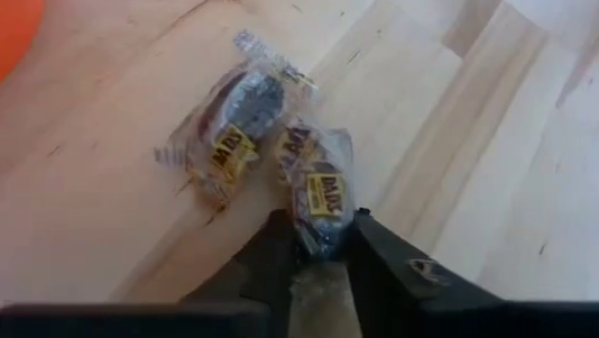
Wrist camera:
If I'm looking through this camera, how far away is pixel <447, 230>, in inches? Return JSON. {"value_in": 4.4}
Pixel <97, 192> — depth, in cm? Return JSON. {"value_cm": 8.9}
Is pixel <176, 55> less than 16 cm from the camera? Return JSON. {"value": true}
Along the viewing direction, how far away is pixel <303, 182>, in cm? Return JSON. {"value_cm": 9.6}
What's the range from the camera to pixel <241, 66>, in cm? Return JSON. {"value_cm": 10.6}
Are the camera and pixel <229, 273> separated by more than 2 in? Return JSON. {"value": true}
